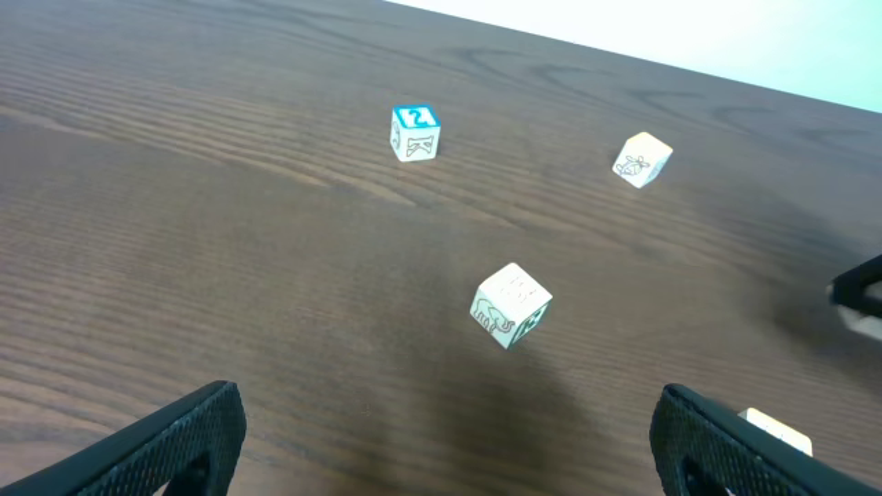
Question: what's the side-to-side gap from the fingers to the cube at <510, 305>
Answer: Right: 3.5 centimeters

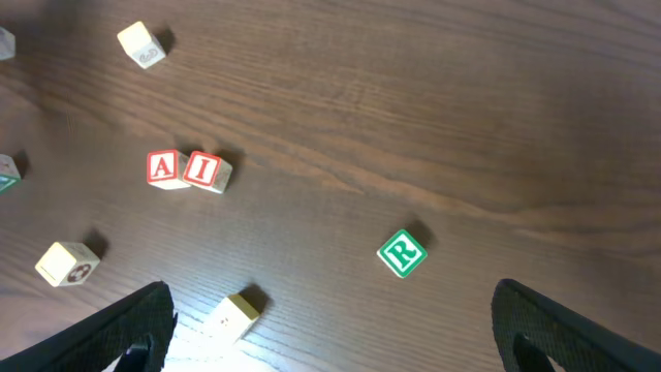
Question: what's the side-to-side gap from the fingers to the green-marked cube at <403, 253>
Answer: Right: 6.2 centimeters

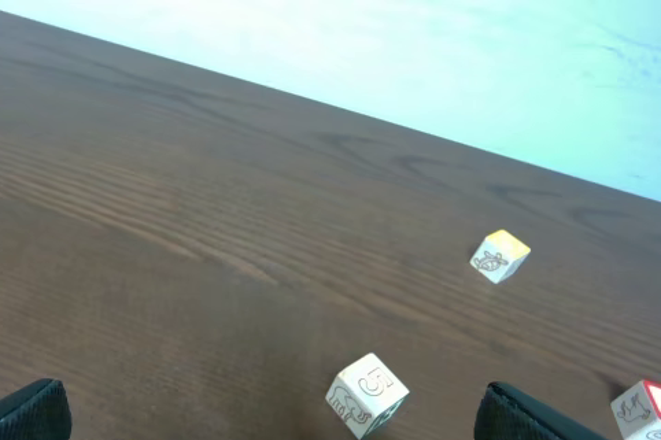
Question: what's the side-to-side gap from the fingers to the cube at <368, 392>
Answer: Right: 5.4 centimeters

